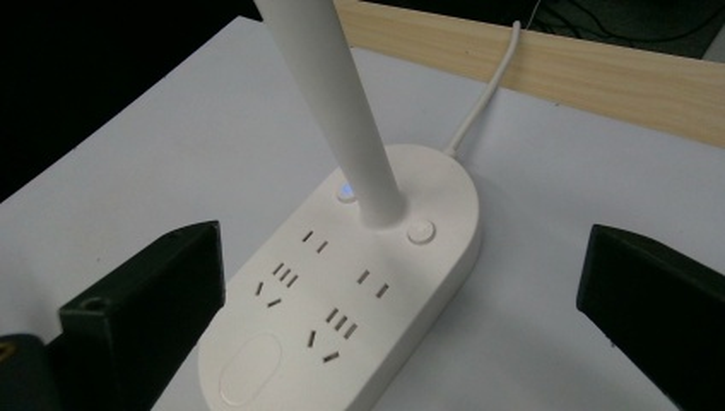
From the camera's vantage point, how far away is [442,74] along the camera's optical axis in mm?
297

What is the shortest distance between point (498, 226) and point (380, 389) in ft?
0.36

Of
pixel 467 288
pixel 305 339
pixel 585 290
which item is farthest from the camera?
pixel 467 288

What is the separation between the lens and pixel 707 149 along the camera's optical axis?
0.20 metres

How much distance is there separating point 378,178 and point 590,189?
0.13 m

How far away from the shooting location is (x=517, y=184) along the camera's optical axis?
8.84 inches

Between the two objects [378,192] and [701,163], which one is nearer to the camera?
[378,192]

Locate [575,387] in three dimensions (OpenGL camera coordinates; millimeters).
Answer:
(93, -79, -160)

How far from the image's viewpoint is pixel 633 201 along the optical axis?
0.20 meters

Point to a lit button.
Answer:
(344, 189)

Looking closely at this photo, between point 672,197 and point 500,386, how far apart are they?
134 mm

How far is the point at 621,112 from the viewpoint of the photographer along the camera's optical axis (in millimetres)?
255

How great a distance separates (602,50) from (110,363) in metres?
0.36

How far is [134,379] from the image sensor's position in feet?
0.20

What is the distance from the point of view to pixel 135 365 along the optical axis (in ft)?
0.20

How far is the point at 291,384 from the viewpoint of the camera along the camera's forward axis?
16.7cm

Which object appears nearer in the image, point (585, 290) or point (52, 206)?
point (585, 290)

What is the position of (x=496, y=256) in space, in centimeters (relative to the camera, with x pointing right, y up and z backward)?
(7.4, -2.8, -20.3)
